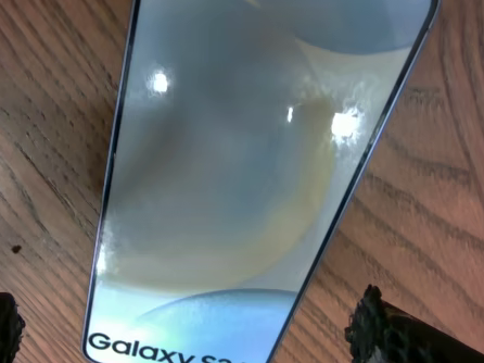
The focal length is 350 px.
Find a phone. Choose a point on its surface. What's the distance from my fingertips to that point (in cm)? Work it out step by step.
Where the fingertips would meet: at (188, 314), depth ≈ 9.5 cm
Phone: at (264, 75), depth ≈ 9.6 cm
Forward = object depth − fingertip depth = 9.6 − 9.5 = 0.1 cm
Right of the fingertips ≈ 2.1 cm
Down from the fingertips ≈ -6.5 cm
Total distance = √(forward² + right² + down²) = √(0.1² + 2.1² + (-6.5)²) = 6.8 cm
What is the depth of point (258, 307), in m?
0.128
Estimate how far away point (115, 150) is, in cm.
10.8
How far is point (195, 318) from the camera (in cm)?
13.2
